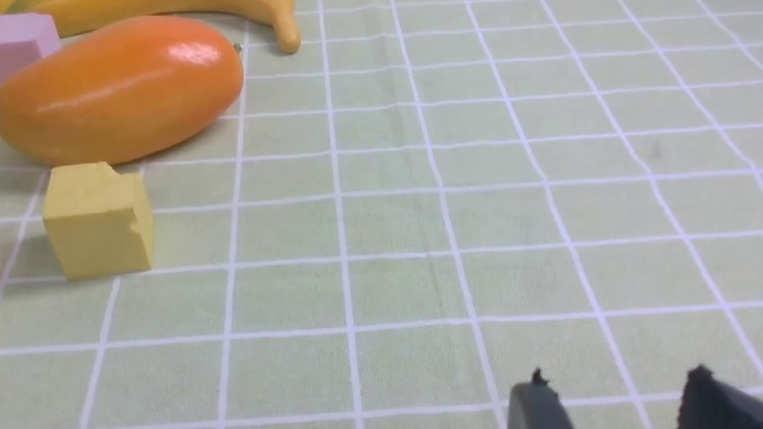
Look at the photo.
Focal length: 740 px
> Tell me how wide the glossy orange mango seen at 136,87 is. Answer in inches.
Around 2.5 inches across.
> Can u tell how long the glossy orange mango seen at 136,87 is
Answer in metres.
I'd put the glossy orange mango seen at 136,87 at 0.122 metres.
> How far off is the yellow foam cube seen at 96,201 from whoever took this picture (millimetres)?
It's 299 millimetres away.
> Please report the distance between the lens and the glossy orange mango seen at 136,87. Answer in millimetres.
Around 351 millimetres.
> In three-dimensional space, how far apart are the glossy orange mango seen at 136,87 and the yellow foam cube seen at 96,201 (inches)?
I get 3.1 inches.
